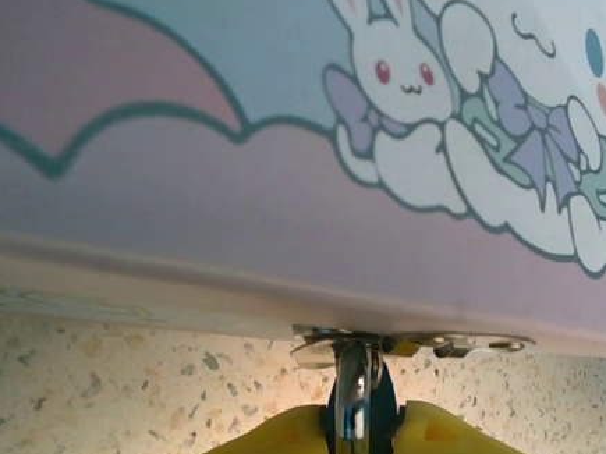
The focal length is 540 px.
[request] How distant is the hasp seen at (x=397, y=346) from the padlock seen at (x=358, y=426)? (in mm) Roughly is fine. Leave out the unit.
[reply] 12
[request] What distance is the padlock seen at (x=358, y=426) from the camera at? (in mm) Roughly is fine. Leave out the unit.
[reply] 72
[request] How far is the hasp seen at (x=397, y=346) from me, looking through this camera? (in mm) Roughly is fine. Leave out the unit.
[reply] 73
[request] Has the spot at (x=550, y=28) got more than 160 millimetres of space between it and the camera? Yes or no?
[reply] no
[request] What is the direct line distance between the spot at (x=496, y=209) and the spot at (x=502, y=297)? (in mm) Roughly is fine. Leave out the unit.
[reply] 10
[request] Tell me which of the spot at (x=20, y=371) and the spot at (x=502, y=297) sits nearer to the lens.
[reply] spot at (x=502, y=297)
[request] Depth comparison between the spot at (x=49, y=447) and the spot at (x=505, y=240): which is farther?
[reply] spot at (x=49, y=447)
